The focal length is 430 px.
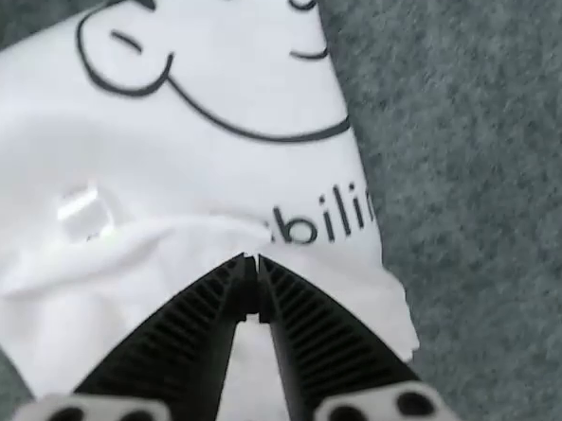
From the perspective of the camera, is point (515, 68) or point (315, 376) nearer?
point (315, 376)

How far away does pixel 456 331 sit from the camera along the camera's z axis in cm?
21.8

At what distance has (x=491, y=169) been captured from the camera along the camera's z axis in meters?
0.186

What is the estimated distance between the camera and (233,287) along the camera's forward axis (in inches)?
4.61

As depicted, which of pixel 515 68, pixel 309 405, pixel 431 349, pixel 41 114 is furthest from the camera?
pixel 431 349

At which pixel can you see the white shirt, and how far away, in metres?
[162, 166], 0.160 metres

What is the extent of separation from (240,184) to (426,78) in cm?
8.4

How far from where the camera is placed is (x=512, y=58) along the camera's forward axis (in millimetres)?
169

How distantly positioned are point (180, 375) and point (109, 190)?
9.5 cm

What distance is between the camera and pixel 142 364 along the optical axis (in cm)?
8.8

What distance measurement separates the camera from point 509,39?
16.7cm

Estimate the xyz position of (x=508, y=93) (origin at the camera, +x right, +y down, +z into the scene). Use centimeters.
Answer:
(9.2, -4.7, 17.5)

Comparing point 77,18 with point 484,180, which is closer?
point 77,18

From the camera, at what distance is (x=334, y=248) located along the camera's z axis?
0.184m

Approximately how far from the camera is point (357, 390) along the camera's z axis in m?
0.081

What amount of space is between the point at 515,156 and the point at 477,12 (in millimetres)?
62

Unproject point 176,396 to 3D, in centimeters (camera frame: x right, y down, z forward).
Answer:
(-1.9, 3.5, 8.1)

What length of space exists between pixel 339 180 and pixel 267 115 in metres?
0.039
